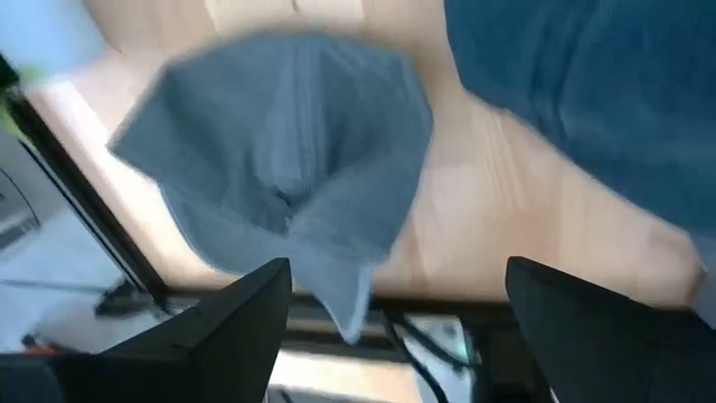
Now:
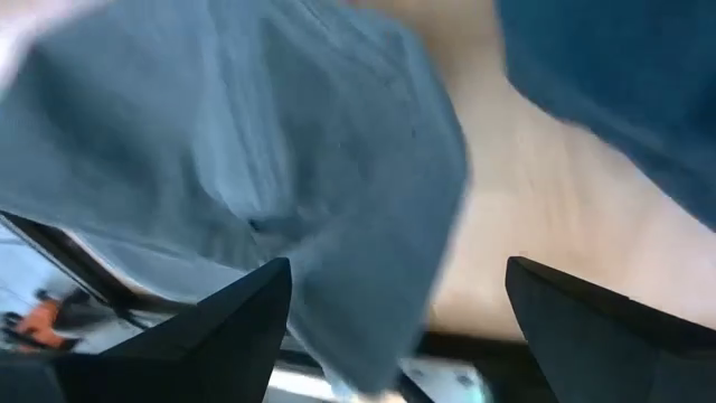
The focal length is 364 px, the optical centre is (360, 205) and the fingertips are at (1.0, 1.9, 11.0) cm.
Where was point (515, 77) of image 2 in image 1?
[463, 81]
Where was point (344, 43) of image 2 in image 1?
[366, 67]
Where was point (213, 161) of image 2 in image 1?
[271, 147]
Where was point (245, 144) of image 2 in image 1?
[299, 131]
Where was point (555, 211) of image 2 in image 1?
[503, 179]
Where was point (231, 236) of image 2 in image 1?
[272, 211]
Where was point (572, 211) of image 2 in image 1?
[515, 180]
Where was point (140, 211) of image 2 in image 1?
[215, 185]
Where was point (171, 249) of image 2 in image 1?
[231, 215]
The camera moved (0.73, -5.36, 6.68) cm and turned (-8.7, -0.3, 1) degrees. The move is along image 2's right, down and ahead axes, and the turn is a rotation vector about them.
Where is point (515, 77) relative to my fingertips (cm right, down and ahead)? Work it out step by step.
Same point in image 1: (463, 81)
Lens distortion: small
Corrected for the turn = (463, 81) rotated by (8.7, 0.3, -1) degrees = (469, 13)
Shift in y = 13 - 77 = -64 px
Pixels from centre = 13 - 205 = -192 px
Depth = (focal length * move down - pixels from centre * move ahead) / shift = (364 * (-5.36) - (-192) * 6.68) / (-64) = (-1951.04 - (-1282.56)) / (-64) = -668.48 / (-64) = 10.4 cm
Right of the camera = (x - centre x) * depth / focal length = (515 - 360) * 10.4 / 364 = 4.4 cm
Down from the camera = (y - centre y) * depth / focal length = (77 - 205) * 10.4 / 364 = -3.7 cm
From the fingertips = (right, down, depth) - fingertips = (4.4, -3.7, 10.4) - (1.0, 1.9, 11.0) = (3.4, -5.6, -0.6) cm
Would the fingertips close on that exact spot? no
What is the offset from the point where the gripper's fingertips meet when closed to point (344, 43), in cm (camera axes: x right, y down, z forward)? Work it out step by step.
Same point in image 1: (366, 67)
Lens distortion: small
Corrected for the turn = (366, 67) rotated by (8.7, 0.3, -1) degrees = (365, -1)
Shift in y = -1 - 43 = -44 px
Pixels from centre = -1 - 205 = -206 px
Depth = (focal length * move down - pixels from centre * move ahead) / shift = (364 * (-5.36) - (-206) * 6.68) / (-44) = (-1951.04 - (-1376.08)) / (-44) = -574.96 / (-44) = 13.1 cm
Right of the camera = (x - centre x) * depth / focal length = (344 - 360) * 13.1 / 364 = -0.6 cm
Down from the camera = (y - centre y) * depth / focal length = (43 - 205) * 13.1 / 364 = -5.8 cm
From the fingertips = (right, down, depth) - fingertips = (-0.6, -5.8, 13.1) - (1.0, 1.9, 11.0) = (-1.6, -7.7, 2.1) cm
Would the fingertips close on that exact spot? no
